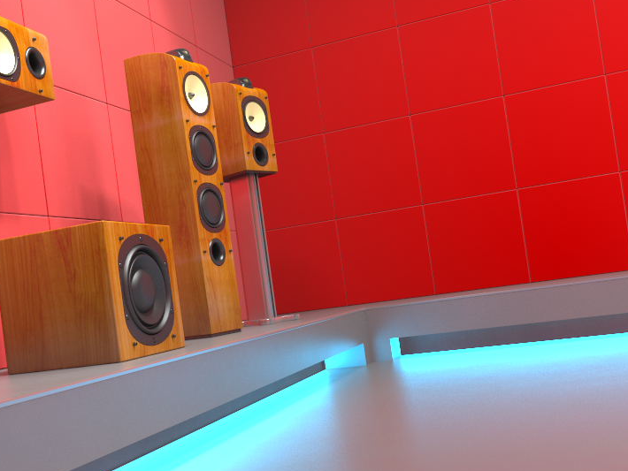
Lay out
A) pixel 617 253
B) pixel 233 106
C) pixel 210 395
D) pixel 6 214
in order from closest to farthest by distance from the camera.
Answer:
1. pixel 210 395
2. pixel 6 214
3. pixel 233 106
4. pixel 617 253

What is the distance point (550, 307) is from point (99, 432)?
93.3 inches

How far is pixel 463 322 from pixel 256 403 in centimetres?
118

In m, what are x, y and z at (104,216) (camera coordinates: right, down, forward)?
(-0.83, -0.07, 3.09)

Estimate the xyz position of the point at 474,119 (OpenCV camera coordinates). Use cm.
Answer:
(86, -62, 429)

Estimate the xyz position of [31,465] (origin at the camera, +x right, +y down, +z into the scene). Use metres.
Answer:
(-0.48, 0.39, 1.28)

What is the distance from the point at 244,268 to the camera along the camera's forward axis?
3353mm

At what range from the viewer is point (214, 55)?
4.47 meters

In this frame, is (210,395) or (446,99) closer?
(210,395)

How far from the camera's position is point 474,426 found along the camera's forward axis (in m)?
1.83

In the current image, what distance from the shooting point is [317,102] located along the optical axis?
4.55m

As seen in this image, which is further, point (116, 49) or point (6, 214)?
point (116, 49)

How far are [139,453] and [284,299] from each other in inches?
104

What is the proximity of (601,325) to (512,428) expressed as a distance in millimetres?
1931

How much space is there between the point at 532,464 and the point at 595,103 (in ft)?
10.1

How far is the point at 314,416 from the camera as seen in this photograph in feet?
7.43

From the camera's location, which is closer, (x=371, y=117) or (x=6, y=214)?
(x=6, y=214)

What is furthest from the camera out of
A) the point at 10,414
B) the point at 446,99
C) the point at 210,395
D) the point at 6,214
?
the point at 446,99

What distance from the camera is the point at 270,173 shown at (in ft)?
11.1

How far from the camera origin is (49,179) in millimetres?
2776

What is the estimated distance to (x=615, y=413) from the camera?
1.79 m

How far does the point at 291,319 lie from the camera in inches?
131

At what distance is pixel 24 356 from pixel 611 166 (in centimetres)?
314
